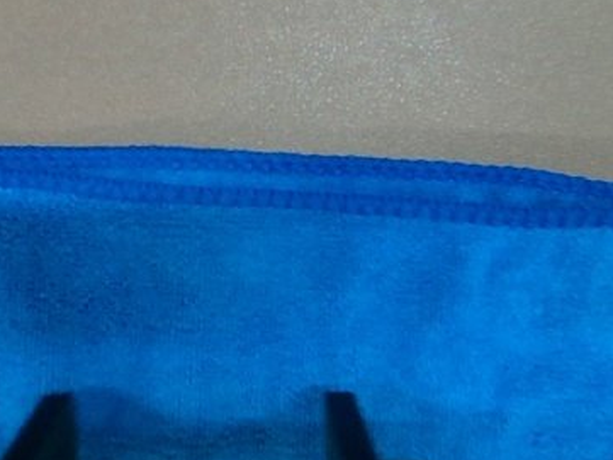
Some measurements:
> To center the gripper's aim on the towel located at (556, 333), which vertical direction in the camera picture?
up
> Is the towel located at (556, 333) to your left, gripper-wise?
No
